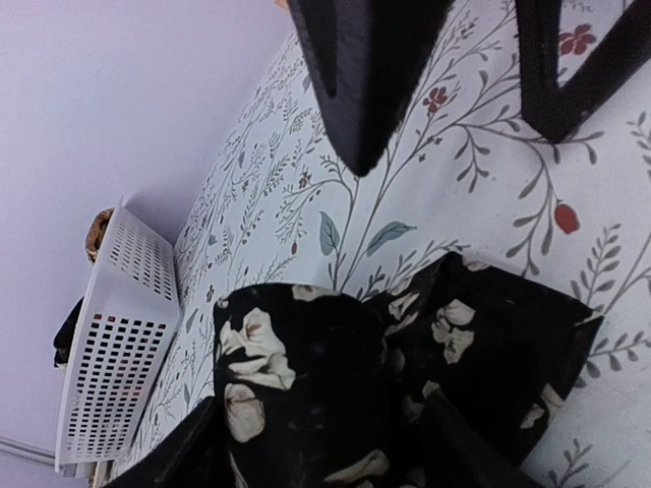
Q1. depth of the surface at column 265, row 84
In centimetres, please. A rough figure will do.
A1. 43 centimetres

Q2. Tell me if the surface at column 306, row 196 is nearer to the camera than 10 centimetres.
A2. No

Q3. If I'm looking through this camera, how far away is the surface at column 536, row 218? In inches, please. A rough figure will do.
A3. 4 inches

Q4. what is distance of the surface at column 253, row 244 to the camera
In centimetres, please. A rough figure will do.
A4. 26 centimetres

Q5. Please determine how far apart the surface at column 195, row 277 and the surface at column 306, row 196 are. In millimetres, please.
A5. 195 millimetres

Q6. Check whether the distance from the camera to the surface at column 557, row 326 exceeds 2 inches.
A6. Yes

